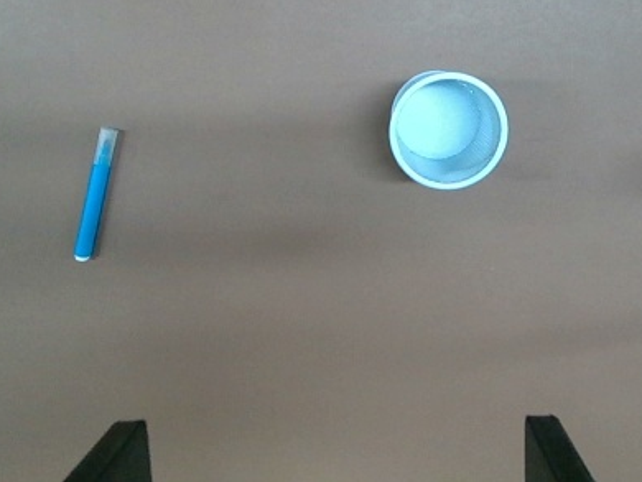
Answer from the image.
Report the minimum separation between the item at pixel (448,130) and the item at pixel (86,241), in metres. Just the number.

0.247

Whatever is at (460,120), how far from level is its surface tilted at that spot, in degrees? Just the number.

6

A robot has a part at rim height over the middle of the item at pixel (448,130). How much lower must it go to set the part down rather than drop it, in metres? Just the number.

0.085

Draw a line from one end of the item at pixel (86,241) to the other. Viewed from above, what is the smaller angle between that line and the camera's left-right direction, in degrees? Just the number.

75

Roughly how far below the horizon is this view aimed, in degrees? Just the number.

71

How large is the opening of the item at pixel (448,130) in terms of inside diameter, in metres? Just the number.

0.082

